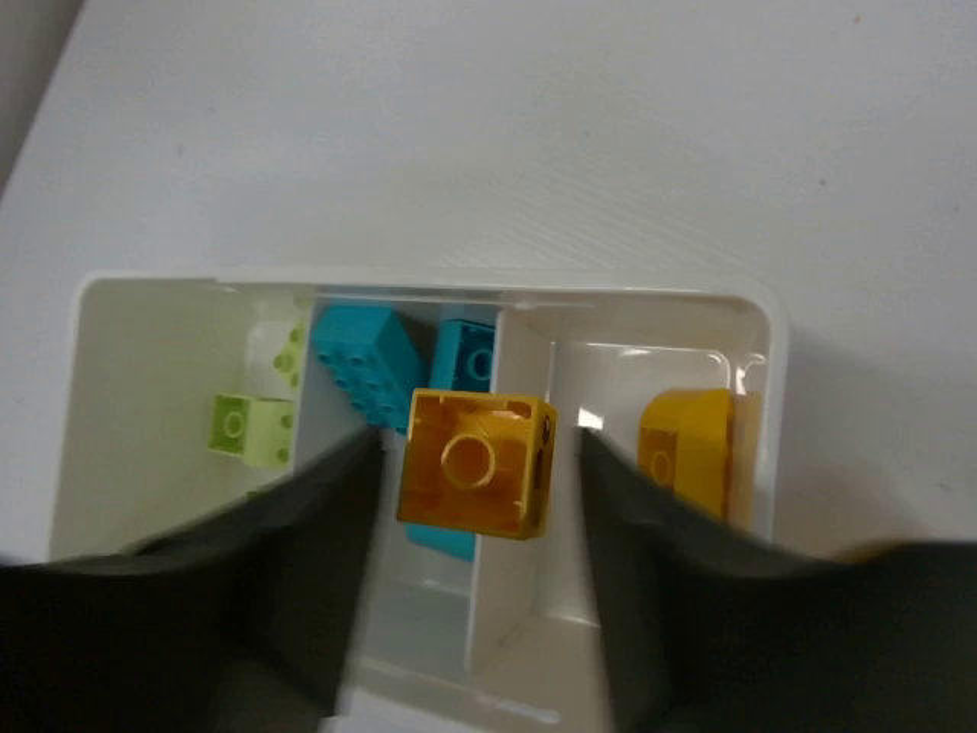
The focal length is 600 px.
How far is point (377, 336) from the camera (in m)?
0.232
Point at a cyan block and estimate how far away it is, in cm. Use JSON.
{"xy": [361, 342], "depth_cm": 23.2}
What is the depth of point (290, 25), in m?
0.350
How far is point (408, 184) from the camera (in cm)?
31.0
